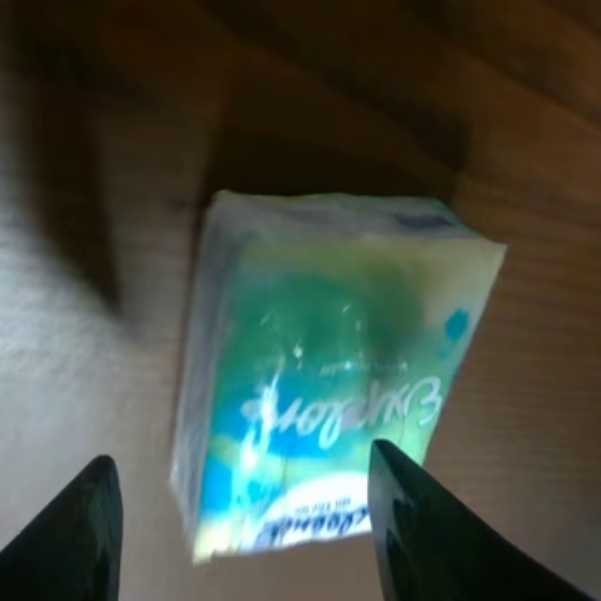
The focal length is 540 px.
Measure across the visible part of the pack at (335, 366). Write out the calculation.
Real span: about 6.7 cm
Edges: (311, 541), (359, 197)
Span in pixels = sqrt((359 - 311)^2 + (541 - 197)^2) = 347 px
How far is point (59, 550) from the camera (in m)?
0.07
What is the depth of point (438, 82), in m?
0.11
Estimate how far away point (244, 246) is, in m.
0.08
